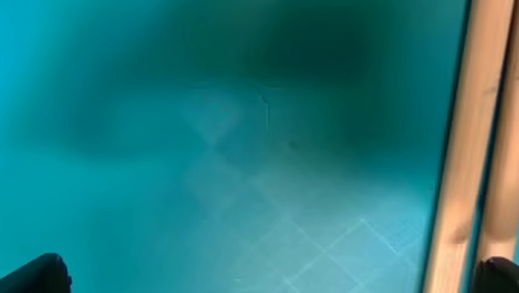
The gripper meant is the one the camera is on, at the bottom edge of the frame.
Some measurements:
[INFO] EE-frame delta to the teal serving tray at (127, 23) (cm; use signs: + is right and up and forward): -3, 4, 4
